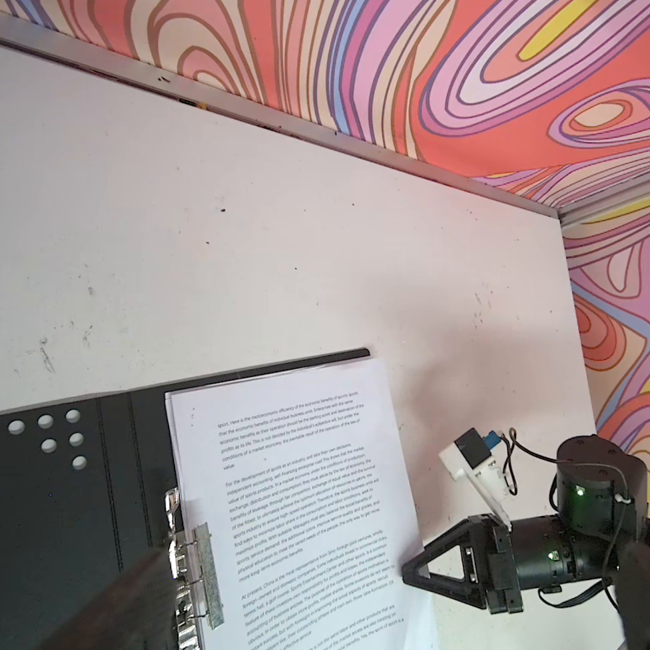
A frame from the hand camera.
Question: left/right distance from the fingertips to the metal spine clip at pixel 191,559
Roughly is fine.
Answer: 14 centimetres to the left

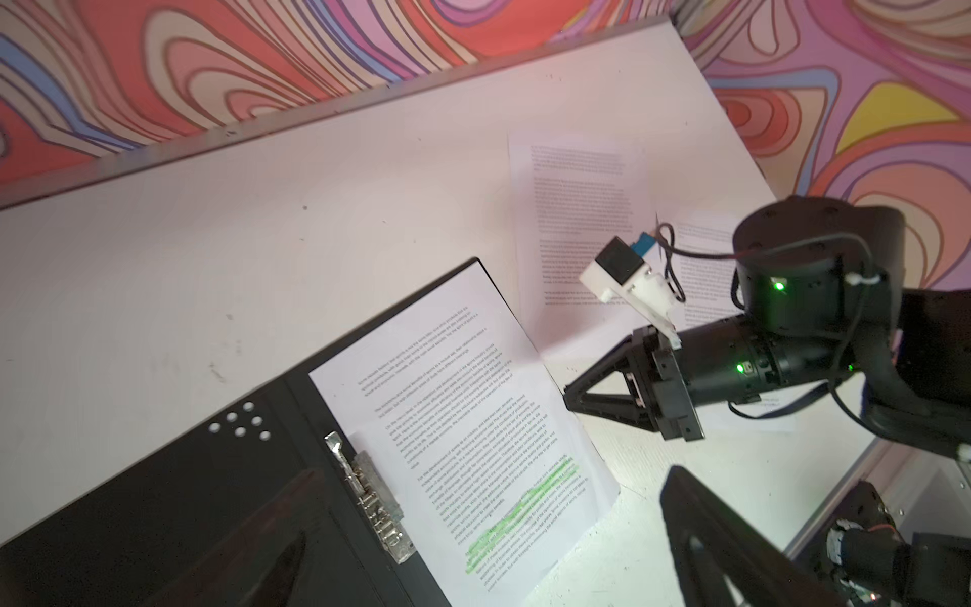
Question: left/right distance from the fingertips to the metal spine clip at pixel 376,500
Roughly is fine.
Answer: 10 centimetres to the left

